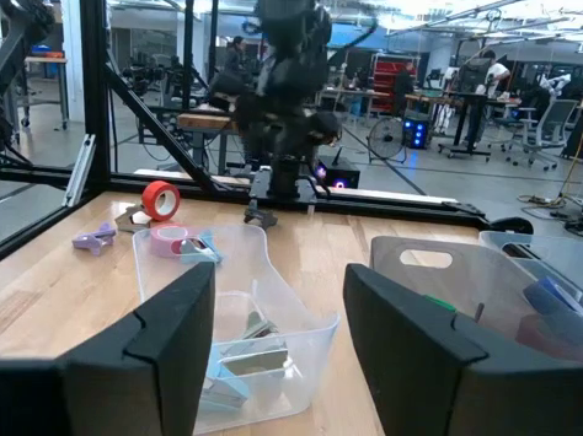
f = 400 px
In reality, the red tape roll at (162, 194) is 0.063 m wide.
